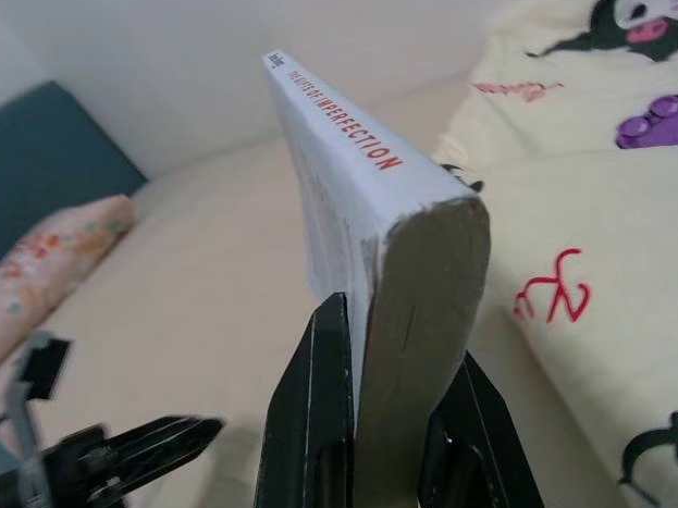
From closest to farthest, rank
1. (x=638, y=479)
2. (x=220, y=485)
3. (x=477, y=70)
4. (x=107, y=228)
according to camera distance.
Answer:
(x=638, y=479)
(x=220, y=485)
(x=477, y=70)
(x=107, y=228)

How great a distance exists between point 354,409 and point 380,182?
0.113 ft

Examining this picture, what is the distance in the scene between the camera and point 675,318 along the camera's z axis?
0.648 feet

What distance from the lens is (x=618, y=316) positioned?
217mm

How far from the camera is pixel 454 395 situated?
69 millimetres

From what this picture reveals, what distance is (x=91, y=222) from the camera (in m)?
1.05

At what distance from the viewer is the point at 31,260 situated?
989 millimetres

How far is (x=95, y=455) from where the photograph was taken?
10.93 inches

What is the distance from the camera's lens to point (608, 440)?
0.21m

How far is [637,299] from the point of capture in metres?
0.21

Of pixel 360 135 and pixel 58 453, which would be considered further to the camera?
pixel 58 453

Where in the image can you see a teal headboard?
(44, 139)

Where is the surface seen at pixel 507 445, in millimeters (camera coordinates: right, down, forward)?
(24, 27, 63)

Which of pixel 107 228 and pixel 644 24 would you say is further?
pixel 107 228

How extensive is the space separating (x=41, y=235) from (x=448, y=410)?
119.9 centimetres

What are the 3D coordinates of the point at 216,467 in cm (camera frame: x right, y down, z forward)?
(-11.5, 19.9, 41.1)

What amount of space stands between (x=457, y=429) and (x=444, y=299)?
0.02 m

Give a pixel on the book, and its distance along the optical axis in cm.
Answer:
(364, 189), 6.6 cm

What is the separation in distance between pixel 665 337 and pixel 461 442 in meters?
0.18
